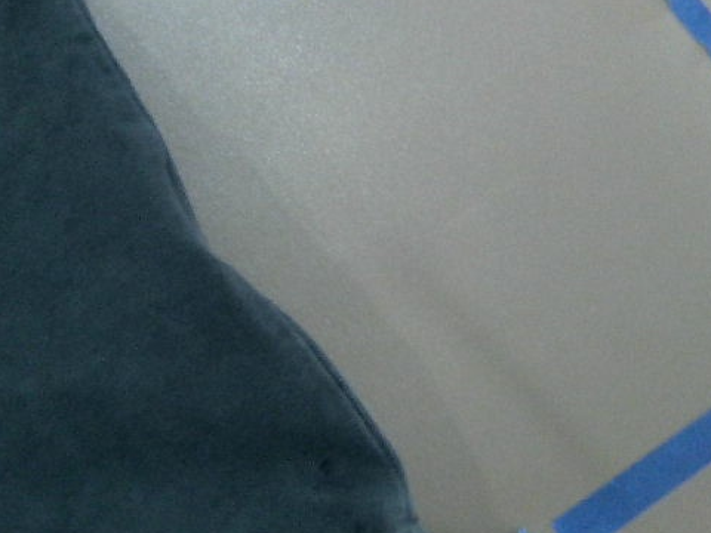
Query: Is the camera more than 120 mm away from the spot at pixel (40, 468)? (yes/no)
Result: Yes
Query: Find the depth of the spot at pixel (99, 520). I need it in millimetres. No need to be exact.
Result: Around 164 mm.
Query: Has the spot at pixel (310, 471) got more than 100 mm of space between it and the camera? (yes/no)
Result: Yes
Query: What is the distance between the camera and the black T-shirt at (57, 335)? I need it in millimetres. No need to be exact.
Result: Its depth is about 174 mm.
